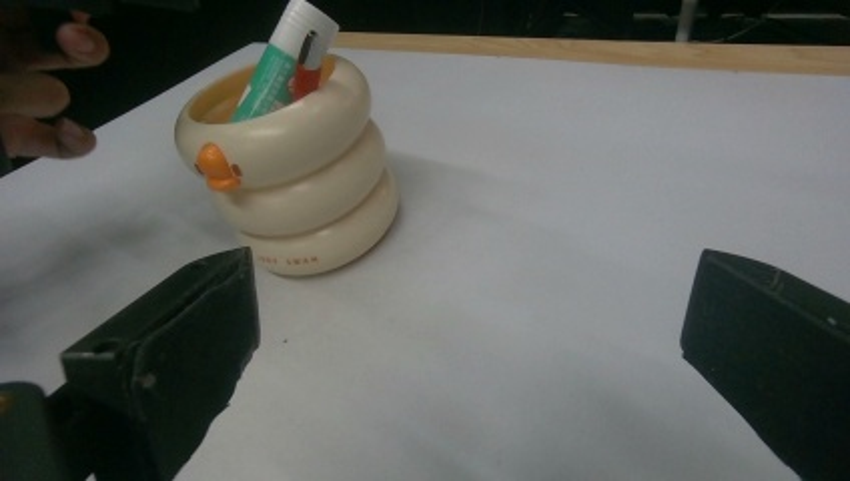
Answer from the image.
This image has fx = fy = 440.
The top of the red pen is 12.1 cm above the work surface.
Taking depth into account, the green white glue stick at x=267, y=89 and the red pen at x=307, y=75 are 2.0 cm apart.
